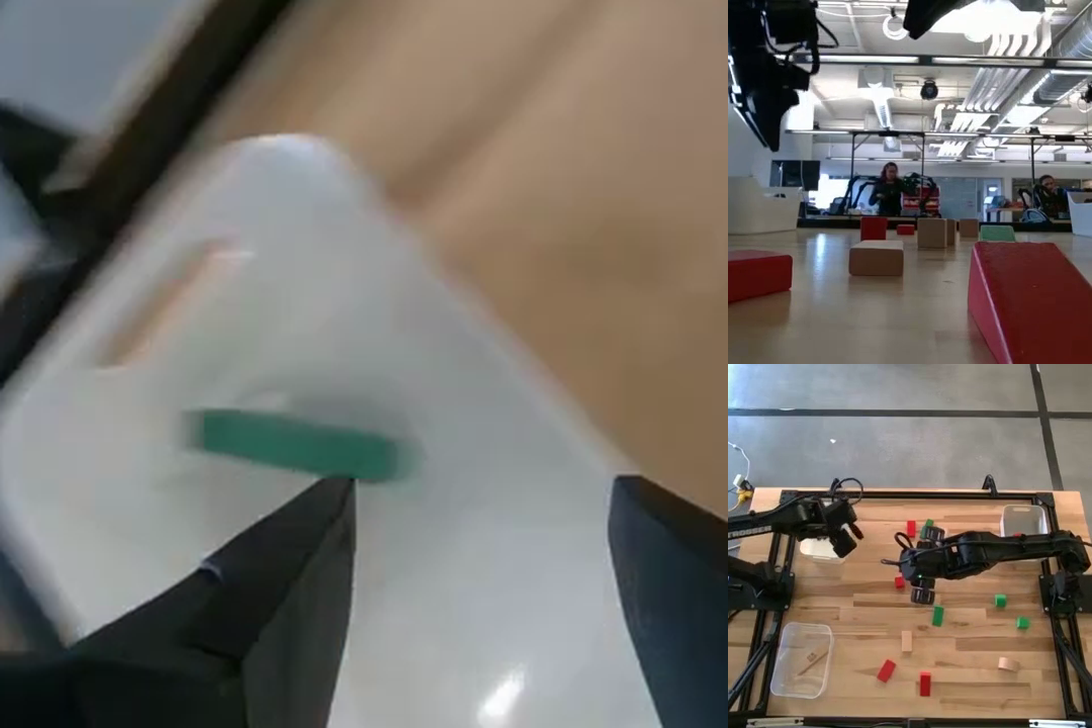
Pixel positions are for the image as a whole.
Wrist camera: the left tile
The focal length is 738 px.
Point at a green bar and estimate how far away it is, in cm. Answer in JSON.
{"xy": [300, 443], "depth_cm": 24.5}
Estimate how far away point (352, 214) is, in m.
0.220
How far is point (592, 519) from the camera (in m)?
0.232
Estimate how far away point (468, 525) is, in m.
0.245
